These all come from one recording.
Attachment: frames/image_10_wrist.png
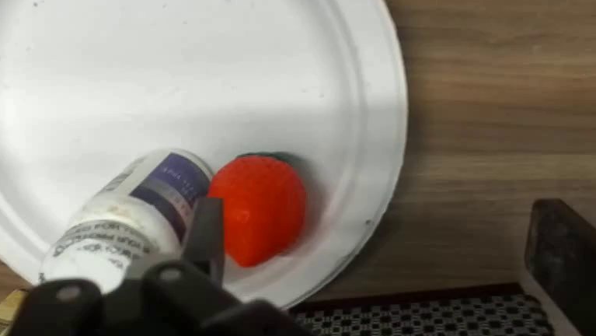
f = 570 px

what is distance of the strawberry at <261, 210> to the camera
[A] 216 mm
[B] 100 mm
A
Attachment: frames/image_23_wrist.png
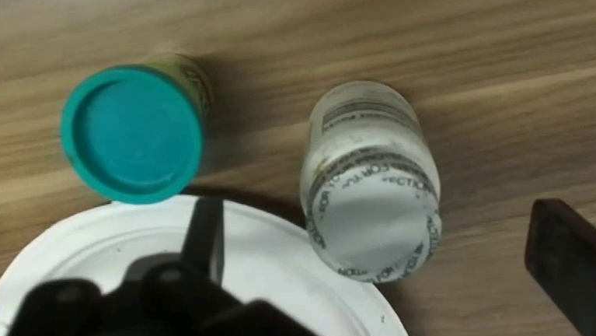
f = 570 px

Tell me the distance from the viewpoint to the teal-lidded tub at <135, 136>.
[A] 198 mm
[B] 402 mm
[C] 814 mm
A
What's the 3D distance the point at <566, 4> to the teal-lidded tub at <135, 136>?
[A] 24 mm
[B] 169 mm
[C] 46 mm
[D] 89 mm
B
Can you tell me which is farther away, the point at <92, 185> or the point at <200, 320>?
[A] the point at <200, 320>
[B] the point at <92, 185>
B
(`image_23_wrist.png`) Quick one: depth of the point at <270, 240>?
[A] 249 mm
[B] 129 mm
A
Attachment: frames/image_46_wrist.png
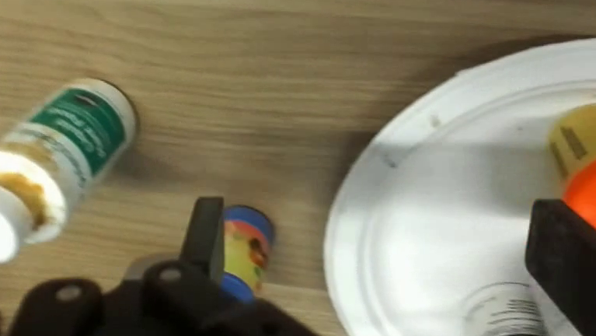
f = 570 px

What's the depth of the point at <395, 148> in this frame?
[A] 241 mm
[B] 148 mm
A
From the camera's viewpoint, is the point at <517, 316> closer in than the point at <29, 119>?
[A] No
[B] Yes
A
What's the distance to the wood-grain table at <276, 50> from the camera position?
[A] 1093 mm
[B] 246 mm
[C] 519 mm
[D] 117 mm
B
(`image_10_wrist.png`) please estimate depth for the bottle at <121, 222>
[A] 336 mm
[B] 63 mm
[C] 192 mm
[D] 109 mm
C
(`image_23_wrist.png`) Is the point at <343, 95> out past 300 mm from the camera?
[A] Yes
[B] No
B
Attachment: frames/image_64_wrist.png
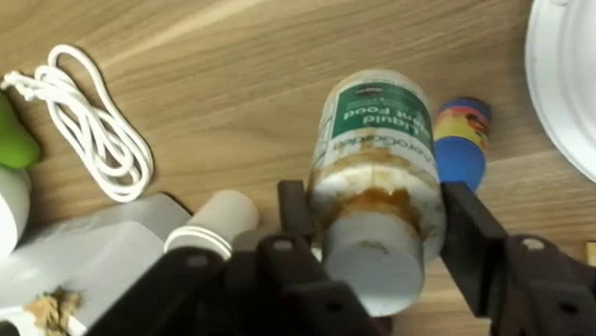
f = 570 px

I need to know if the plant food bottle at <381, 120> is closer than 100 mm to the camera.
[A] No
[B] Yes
A
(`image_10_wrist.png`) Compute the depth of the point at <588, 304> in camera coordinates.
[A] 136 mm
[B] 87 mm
A
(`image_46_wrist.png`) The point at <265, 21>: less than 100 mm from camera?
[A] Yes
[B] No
B
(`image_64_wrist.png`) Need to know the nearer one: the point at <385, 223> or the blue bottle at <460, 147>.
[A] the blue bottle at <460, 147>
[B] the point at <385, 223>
B
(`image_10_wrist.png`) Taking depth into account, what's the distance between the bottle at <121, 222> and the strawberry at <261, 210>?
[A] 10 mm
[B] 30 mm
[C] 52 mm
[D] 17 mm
C
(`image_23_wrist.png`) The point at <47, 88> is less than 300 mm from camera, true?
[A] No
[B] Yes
B
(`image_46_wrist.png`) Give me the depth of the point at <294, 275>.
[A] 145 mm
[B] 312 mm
B
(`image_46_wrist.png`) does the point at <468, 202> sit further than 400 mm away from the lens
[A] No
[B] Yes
A
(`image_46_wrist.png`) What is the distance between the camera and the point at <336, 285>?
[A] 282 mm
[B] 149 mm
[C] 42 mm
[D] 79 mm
A
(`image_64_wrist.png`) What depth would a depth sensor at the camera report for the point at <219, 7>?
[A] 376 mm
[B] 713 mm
A
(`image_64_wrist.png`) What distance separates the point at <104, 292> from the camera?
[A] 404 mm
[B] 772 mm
A
